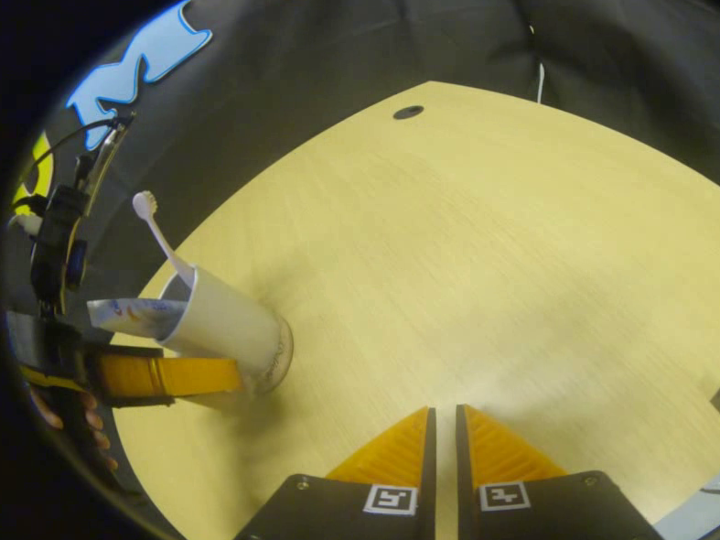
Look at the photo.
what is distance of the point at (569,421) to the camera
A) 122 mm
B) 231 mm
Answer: A
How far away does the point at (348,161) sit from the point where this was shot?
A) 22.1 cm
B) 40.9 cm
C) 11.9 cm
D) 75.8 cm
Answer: B
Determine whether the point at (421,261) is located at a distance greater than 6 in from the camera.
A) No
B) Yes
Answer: B
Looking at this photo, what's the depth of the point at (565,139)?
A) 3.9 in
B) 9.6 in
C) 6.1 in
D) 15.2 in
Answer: B
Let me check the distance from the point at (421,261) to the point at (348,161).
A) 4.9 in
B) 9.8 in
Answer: B
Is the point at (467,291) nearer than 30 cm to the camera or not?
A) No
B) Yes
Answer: B
